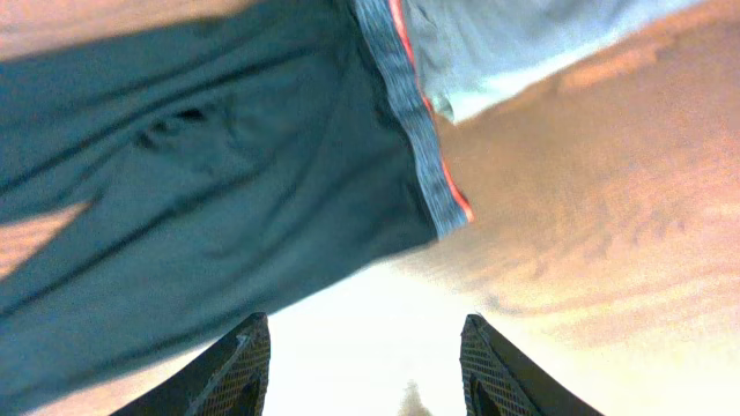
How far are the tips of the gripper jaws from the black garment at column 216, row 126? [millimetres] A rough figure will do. 332
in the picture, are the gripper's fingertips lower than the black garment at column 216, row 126 yes
